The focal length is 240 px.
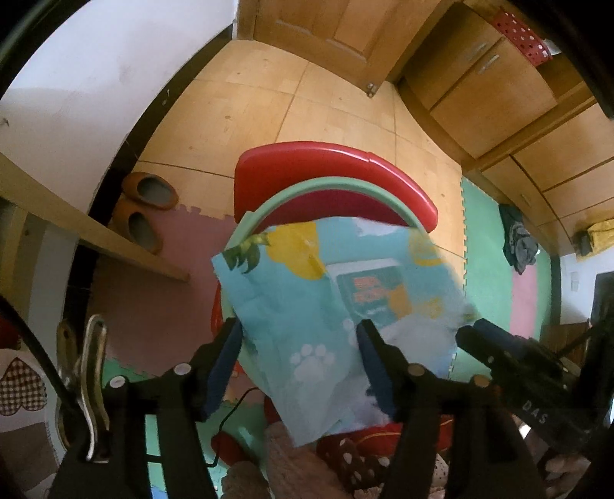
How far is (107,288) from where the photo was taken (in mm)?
579

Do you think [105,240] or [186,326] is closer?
[105,240]

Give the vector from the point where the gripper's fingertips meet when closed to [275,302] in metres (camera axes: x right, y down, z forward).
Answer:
(-0.010, -0.016, -0.019)

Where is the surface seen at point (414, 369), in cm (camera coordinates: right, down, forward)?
(4.3, 4.0, 7.3)

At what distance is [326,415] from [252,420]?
2.272ft

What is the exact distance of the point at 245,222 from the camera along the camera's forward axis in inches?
8.82

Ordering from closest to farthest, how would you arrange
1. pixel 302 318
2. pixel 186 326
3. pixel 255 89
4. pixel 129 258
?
pixel 302 318
pixel 129 258
pixel 186 326
pixel 255 89

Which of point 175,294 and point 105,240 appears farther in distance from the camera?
point 175,294

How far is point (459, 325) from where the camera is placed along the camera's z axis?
14.5cm

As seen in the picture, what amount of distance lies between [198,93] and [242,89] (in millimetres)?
194

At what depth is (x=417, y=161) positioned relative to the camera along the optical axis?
91.1 centimetres

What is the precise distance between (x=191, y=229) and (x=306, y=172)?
538 millimetres

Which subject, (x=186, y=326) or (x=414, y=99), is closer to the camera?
(x=186, y=326)

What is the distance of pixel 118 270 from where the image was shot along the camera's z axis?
0.60 meters

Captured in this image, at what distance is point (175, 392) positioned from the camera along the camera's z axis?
0.06 meters

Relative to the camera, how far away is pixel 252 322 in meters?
0.11

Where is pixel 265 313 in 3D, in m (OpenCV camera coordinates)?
(-0.015, 0.024, 0.111)

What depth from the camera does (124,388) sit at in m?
0.06

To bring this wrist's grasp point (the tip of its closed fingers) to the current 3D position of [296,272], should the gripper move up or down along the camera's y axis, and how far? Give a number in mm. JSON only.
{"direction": "up", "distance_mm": 30}

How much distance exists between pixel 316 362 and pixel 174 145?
34.98 inches

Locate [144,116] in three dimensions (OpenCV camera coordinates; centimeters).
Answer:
(-54.1, -51.7, 58.5)

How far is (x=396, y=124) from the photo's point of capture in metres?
0.93

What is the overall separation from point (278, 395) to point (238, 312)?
0.04 meters

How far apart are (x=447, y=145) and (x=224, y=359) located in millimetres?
1337

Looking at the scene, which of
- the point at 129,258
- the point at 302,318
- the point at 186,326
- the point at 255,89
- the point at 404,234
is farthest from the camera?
the point at 255,89

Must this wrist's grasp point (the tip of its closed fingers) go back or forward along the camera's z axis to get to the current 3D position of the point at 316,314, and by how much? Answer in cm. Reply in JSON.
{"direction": "back", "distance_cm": 2.1}

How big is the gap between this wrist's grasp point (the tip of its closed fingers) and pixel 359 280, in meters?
0.04
